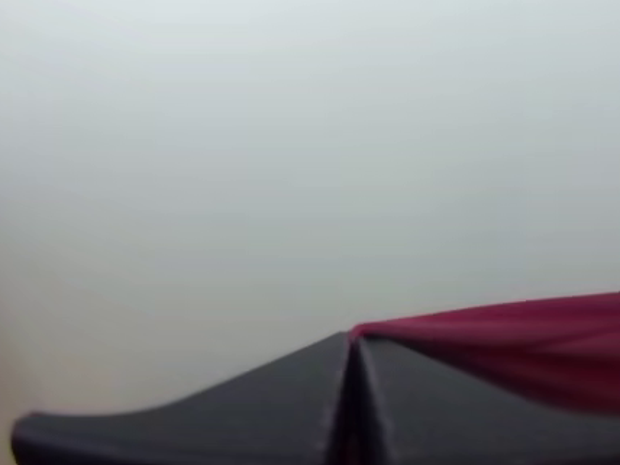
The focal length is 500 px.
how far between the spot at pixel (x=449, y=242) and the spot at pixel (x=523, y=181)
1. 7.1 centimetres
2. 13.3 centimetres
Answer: 2
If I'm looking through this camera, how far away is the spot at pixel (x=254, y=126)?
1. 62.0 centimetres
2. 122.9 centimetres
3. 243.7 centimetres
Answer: 1
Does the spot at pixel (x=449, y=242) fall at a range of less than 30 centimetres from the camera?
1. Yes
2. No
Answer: 2
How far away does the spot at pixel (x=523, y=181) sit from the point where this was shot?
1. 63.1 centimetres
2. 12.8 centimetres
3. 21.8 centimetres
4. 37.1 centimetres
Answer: 1
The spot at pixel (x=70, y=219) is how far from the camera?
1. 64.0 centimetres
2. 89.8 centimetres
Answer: 1
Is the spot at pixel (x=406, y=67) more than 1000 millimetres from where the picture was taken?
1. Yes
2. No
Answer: 2
